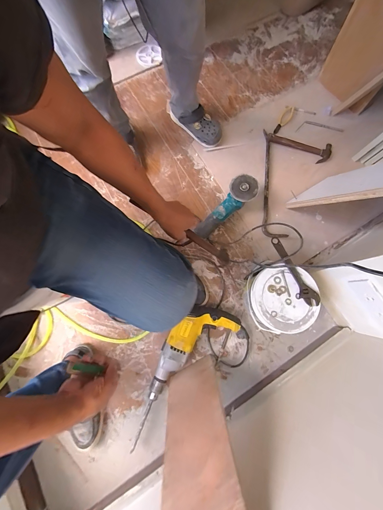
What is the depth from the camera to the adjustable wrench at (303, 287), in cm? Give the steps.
Edges: (271, 240), (318, 305)
Physical size parallel to the image plane ≈ 21.5 cm
Apparent size = √((318 − 271)² + (305 − 240)²) = 80 px
Focal length ≈ 240 px
Depth = focal length × physical size ÷ apparent size = 240 × 21.5 ÷ 80 = 64.5 cm
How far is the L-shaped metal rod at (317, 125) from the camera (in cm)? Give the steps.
Edges: (297, 127), (343, 129)
Physical size parallel to the image plane ≈ 19.7 cm
Apparent size = √((343 − 297)² + (129 − 127)²) = 46 px
Depth = focal length × physical size ÷ apparent size = 240 × 19.7 ÷ 46 = 102.8 cm
